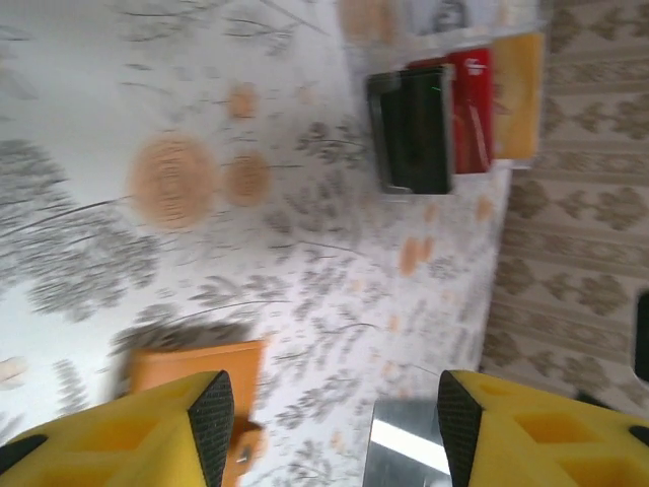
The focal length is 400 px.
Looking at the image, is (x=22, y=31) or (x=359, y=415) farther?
(x=359, y=415)

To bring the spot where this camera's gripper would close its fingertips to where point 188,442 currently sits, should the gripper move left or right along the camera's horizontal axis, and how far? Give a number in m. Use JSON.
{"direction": "left", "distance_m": 0.026}

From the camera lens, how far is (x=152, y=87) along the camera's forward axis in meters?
0.16

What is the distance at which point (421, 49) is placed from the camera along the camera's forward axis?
25.7 cm

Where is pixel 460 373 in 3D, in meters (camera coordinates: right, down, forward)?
(0.029, 0.028, 0.084)

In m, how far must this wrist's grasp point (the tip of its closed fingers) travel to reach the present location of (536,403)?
0.04

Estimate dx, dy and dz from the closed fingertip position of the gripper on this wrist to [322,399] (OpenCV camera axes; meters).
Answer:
(-0.006, 0.086, 0.213)

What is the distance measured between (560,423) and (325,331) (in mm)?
230

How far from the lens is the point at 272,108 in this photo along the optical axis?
21.3cm

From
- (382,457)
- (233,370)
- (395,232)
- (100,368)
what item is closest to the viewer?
(100,368)

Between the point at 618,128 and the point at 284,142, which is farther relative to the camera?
the point at 618,128

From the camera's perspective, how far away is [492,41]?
0.25 metres

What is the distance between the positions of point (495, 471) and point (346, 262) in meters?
0.24

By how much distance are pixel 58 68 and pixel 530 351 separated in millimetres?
769

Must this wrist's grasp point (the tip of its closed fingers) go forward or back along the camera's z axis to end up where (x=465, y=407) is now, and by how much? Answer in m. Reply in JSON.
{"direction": "back", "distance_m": 0.018}

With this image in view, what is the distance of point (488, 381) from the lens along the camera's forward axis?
81 mm

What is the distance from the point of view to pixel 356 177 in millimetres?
290

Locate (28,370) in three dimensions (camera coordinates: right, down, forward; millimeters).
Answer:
(-109, 46, 142)

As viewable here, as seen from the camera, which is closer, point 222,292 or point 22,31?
point 22,31

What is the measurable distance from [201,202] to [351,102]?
134mm

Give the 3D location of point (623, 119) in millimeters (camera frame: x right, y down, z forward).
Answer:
(458, -194, 606)

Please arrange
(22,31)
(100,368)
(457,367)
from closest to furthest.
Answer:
1. (22,31)
2. (100,368)
3. (457,367)

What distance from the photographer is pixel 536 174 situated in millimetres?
683

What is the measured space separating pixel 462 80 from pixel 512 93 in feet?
0.13

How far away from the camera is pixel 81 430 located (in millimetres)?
64

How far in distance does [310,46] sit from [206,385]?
0.21 m

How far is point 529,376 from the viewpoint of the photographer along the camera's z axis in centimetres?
70.3
